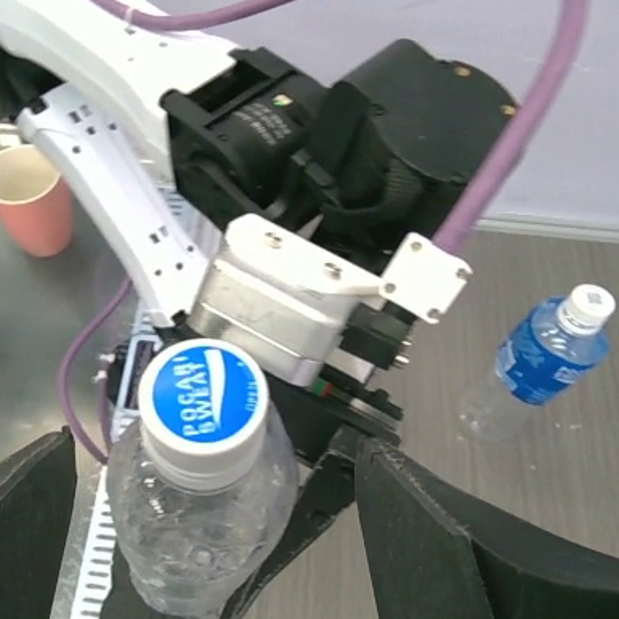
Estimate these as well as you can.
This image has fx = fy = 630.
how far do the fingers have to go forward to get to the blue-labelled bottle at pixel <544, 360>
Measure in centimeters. 23.0 cm
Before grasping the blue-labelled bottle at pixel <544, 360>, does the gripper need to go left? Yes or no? no
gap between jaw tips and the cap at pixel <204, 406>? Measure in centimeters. 1.4 cm
